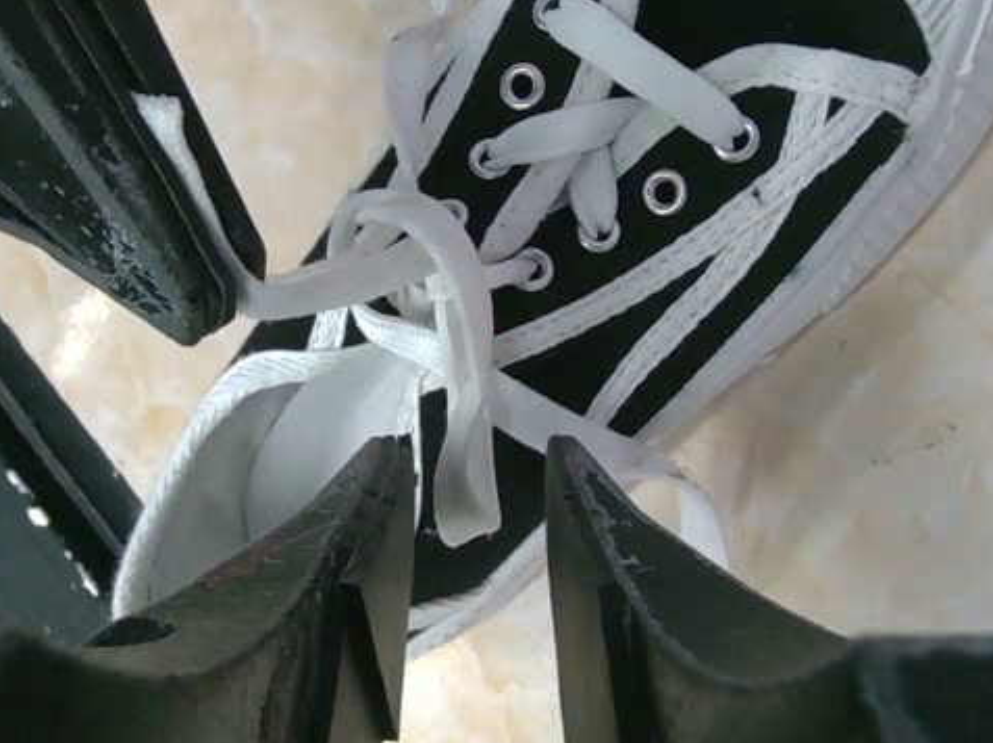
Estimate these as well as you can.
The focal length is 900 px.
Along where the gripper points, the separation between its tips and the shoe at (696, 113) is 53 mm.
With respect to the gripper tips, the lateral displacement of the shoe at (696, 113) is 39 mm right.
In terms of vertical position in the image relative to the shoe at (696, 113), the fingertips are further down.
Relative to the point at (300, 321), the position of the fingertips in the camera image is lower.
